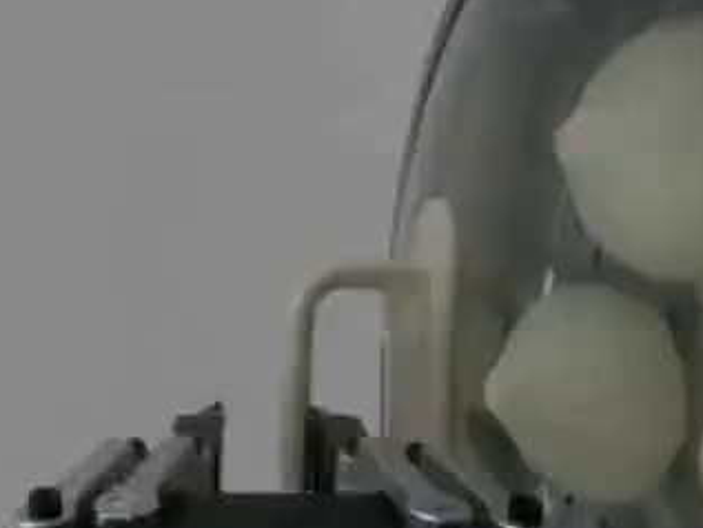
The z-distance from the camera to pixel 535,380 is 10.2 in.
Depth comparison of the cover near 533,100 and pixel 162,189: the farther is pixel 162,189.
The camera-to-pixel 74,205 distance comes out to 18.1 in.
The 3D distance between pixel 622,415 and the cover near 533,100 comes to 4.4 in.
